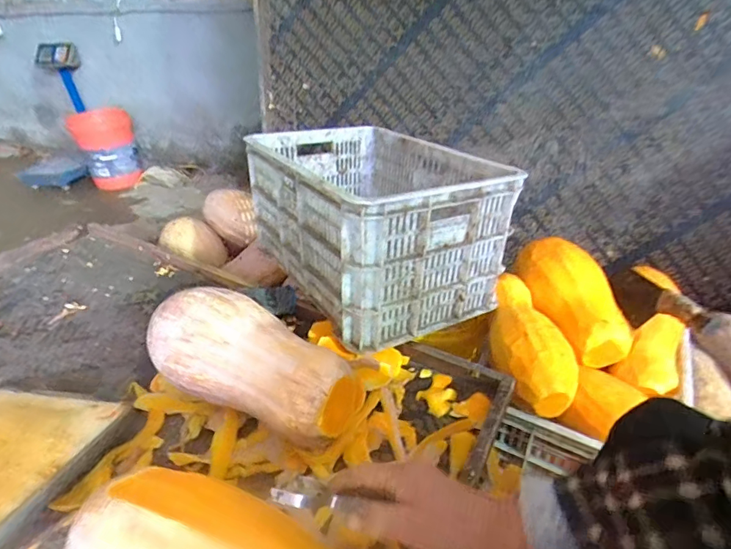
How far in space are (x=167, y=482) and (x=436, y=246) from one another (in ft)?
1.656

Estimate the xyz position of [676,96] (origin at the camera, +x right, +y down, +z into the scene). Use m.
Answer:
(0.940, -0.537, 1.284)

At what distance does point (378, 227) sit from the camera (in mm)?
631

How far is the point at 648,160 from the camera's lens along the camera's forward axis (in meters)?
1.334

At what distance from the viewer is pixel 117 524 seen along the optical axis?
1.168ft

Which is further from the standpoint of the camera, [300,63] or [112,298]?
[300,63]

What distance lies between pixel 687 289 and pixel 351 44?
142.7 cm

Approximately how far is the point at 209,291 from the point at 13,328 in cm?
56.4

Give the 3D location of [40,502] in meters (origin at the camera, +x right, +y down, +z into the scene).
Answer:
(-0.385, 0.270, 0.504)

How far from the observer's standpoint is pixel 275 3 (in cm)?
155.8

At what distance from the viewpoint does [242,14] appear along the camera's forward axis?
89.76 inches

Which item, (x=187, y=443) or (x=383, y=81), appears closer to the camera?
(x=187, y=443)

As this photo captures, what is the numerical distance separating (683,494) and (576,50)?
1.332 m

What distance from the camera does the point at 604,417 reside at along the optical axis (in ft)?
2.459

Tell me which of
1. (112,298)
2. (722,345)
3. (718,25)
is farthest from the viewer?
(718,25)

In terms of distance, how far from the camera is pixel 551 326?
0.803 metres

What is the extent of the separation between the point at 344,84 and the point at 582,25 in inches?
30.63

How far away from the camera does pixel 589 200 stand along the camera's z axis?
1.404 metres

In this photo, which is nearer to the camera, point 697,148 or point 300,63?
point 697,148

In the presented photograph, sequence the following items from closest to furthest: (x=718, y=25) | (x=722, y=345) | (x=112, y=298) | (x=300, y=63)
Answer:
(x=112, y=298) < (x=722, y=345) < (x=718, y=25) < (x=300, y=63)

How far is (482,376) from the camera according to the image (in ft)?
2.331

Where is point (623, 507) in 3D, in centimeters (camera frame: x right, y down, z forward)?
(19.8, 17.9, 32.6)

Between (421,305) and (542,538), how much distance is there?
1.484ft
